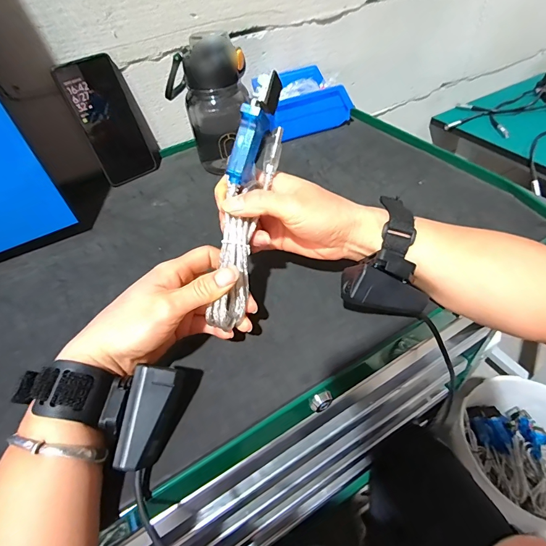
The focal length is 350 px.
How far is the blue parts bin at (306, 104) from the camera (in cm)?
58.7
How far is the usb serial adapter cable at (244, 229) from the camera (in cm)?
28.8
